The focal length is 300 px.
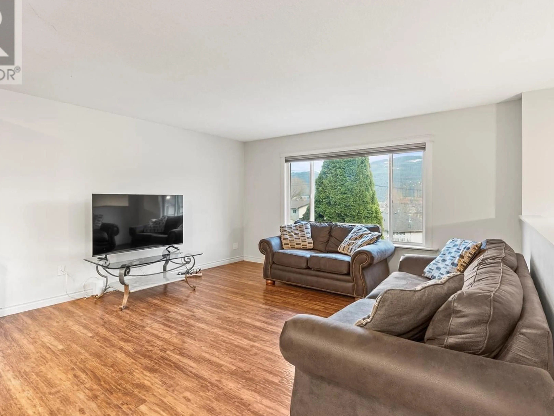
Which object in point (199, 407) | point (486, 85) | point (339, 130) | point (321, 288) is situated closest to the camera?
point (199, 407)

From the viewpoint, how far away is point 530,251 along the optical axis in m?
2.79

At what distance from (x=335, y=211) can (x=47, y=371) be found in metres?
4.32

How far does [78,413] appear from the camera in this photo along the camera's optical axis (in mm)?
1703

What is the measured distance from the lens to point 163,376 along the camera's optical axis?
2.09m

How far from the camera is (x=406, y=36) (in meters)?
2.19

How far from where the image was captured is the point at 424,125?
423cm

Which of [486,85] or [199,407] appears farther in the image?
[486,85]

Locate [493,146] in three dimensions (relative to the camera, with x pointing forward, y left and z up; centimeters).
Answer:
(376, -271, 77)

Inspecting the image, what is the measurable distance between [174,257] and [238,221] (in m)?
2.14

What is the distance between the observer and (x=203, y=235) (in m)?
5.45

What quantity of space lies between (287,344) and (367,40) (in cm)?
218

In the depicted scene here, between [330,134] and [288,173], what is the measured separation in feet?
3.59

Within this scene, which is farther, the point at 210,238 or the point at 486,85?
the point at 210,238

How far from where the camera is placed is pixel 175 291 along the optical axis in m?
4.09

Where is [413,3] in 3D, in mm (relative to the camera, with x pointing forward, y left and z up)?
(1812, -820, 1226)

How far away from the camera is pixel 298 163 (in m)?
5.65

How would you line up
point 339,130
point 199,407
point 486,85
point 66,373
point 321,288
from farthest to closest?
1. point 339,130
2. point 321,288
3. point 486,85
4. point 66,373
5. point 199,407

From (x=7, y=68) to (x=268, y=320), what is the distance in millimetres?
3477

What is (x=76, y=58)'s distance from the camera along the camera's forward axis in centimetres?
251

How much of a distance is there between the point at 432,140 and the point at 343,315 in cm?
317

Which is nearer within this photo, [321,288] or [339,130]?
[321,288]

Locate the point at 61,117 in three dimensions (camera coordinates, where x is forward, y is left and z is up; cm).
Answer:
(367, 269, 112)
